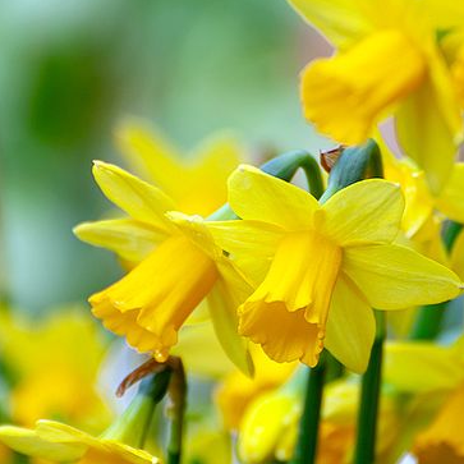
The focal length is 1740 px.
the daffodil petal at (x=430, y=131) grip opening: 1.4 centimetres.
measured depth of the daffodil petal at (x=430, y=131): 37.4 centimetres.
